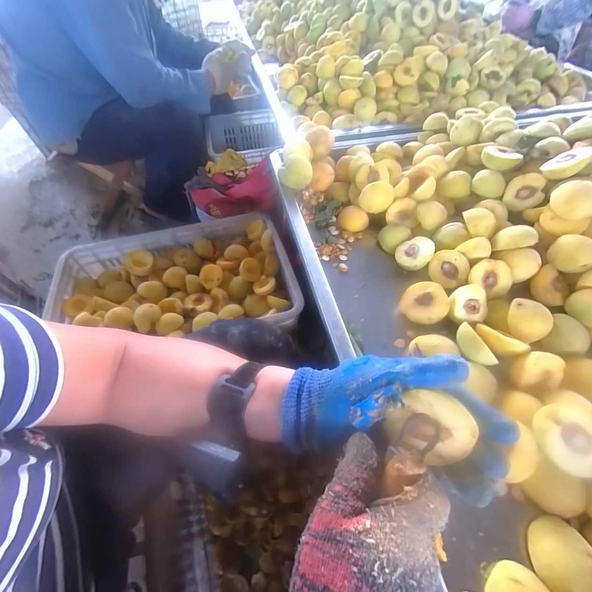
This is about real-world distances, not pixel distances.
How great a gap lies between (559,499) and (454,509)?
96mm

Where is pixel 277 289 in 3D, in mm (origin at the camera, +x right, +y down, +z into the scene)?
(-49, -16, 719)

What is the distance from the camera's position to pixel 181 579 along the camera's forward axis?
0.395m

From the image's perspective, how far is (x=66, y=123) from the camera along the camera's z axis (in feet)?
2.614

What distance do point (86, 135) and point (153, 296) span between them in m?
0.555

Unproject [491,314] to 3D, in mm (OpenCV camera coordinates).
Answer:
(280, 26, 401)

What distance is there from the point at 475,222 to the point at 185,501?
0.679 metres

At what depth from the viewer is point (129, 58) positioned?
0.678m

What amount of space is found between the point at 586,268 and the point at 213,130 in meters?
1.342

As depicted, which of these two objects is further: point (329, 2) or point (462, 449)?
point (329, 2)

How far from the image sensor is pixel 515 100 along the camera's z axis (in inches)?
30.78

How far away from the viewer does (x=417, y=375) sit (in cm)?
20.0

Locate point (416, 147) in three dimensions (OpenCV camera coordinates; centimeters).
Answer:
(26.8, -32.9, 61.9)

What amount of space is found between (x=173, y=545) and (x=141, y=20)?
1.196 metres

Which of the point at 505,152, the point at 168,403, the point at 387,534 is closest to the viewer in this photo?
the point at 387,534

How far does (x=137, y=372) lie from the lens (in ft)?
0.816

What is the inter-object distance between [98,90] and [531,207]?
103.6cm

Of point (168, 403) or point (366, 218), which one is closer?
point (168, 403)

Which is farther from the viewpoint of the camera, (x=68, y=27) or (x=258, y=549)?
(x=68, y=27)

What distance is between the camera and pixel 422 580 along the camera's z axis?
0.151 metres

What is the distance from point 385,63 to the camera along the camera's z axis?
0.766m

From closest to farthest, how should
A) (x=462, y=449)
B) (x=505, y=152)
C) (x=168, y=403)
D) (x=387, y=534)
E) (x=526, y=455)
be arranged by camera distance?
(x=387, y=534) < (x=462, y=449) < (x=168, y=403) < (x=526, y=455) < (x=505, y=152)

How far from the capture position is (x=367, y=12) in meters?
0.919
